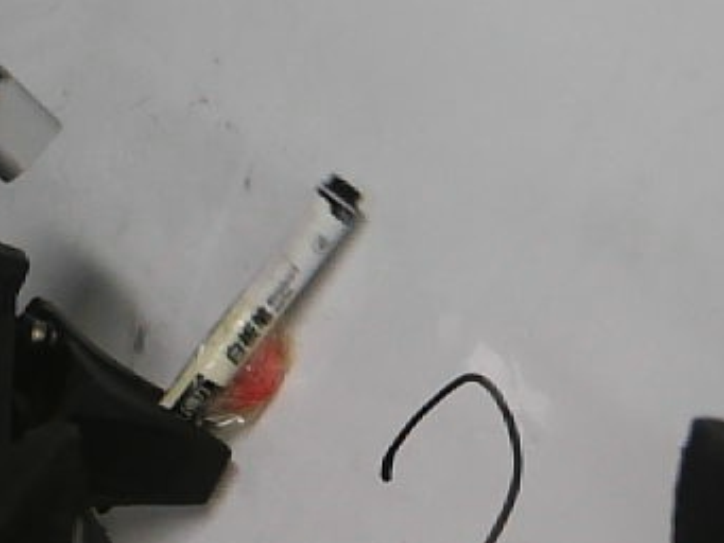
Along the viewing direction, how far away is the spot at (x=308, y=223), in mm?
344 mm
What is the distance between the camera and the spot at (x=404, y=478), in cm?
31.6 cm
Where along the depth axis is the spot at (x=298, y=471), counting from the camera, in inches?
13.4 in
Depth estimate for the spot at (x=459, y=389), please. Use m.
0.315 m
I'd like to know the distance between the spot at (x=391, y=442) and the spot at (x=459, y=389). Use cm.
2.8 cm
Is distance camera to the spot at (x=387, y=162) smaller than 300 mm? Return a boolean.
False
